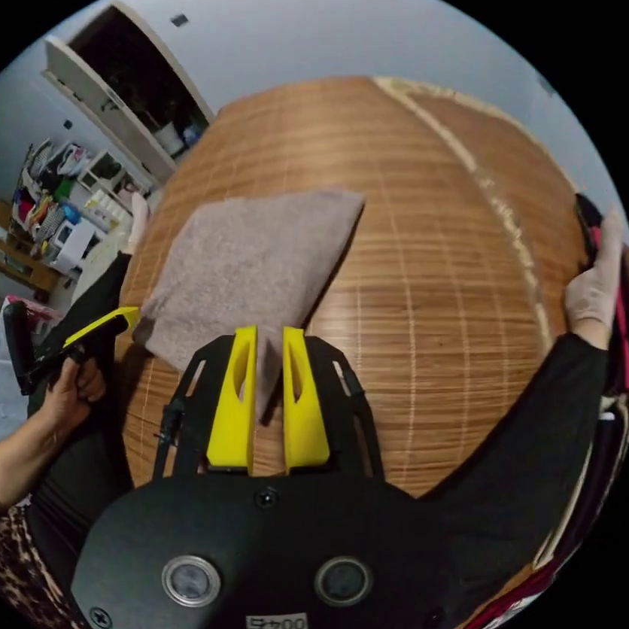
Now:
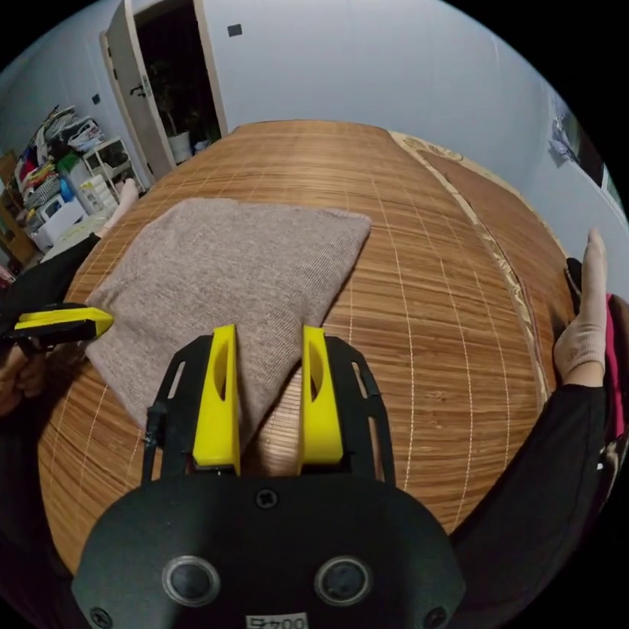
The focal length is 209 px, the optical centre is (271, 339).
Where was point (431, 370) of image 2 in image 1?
[428, 321]
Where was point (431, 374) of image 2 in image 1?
[428, 324]
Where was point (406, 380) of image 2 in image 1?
[406, 331]
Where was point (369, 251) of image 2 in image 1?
[366, 223]
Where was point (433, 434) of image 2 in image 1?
[433, 372]
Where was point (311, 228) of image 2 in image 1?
[313, 212]
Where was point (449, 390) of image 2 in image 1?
[446, 336]
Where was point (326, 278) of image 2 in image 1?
[331, 257]
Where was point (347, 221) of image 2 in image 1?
[341, 200]
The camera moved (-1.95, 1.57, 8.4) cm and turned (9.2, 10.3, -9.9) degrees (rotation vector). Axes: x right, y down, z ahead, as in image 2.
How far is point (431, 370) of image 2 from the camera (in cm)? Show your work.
Same point in image 1: (428, 321)
Lens distortion: too large to triangulate
Depth ≈ 22.5 cm
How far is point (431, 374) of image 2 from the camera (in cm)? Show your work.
Same point in image 1: (428, 324)
Lens distortion: too large to triangulate
Depth ≈ 22.3 cm
